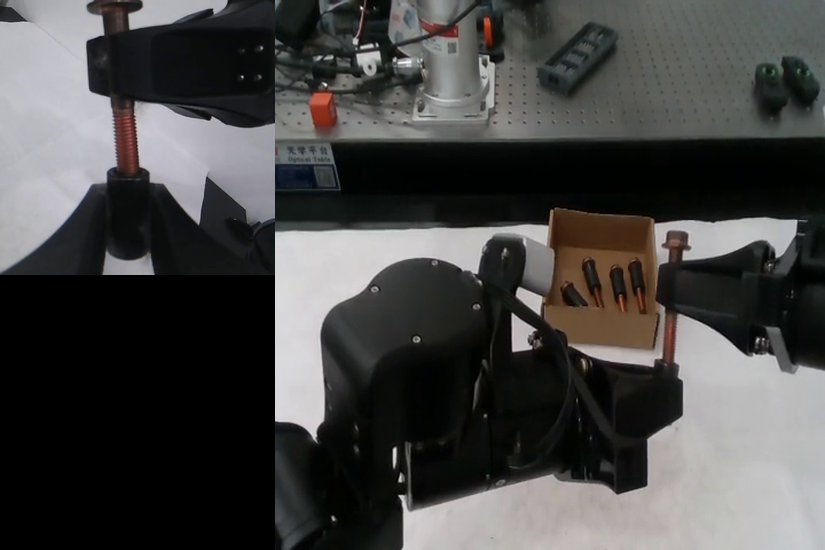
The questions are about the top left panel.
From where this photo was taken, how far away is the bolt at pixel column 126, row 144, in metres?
About 0.106 metres
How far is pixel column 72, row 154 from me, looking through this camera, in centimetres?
About 43.5 centimetres
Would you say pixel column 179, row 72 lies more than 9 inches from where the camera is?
Nope
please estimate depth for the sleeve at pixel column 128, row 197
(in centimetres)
About 10.5 centimetres
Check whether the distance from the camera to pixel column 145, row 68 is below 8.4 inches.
Yep
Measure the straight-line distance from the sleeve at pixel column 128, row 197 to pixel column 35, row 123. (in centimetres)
About 36.2 centimetres
